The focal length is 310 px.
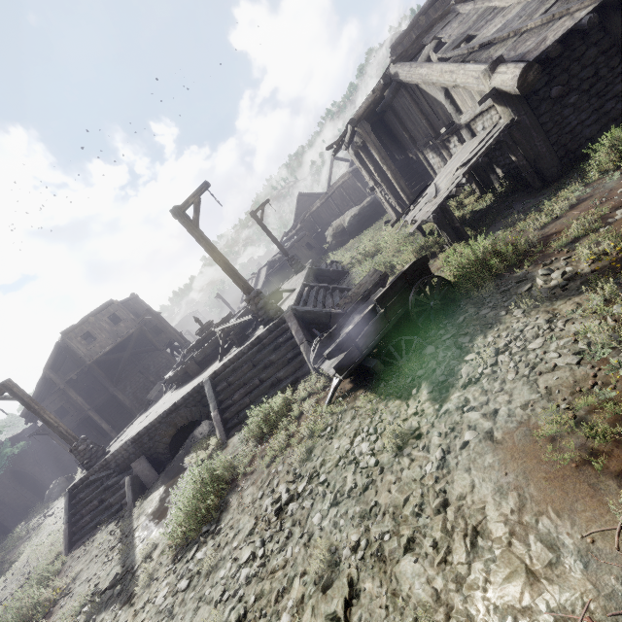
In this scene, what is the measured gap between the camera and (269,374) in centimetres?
938

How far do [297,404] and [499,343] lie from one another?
4732mm

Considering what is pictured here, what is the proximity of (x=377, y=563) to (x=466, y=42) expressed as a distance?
15516 mm

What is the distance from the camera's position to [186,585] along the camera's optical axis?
501 centimetres

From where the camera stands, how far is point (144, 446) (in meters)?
11.4

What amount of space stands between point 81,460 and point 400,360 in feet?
45.9

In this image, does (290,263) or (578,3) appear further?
(290,263)

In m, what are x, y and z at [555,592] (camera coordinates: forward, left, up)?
(2.18, -1.72, -1.98)

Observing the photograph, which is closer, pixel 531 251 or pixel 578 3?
pixel 531 251

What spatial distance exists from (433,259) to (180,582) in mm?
9381

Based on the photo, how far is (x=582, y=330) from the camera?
3670mm

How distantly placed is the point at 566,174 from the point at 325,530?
9470mm

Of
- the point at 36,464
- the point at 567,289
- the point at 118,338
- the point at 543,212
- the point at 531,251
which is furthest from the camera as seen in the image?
the point at 36,464

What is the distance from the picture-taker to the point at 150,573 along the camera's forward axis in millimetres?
6047

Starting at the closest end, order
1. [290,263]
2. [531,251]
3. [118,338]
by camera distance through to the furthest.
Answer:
1. [531,251]
2. [290,263]
3. [118,338]

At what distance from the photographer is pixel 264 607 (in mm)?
3717

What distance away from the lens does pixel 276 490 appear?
5.47 metres

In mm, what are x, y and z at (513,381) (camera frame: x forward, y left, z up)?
(3852, -2510, -873)

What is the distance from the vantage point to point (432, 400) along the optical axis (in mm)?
4555

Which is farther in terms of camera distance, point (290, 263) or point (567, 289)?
point (290, 263)

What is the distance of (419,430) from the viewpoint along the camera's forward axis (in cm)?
429

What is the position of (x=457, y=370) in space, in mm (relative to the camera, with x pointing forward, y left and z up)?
(4695, -2208, -902)

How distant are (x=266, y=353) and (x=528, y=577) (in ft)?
25.9
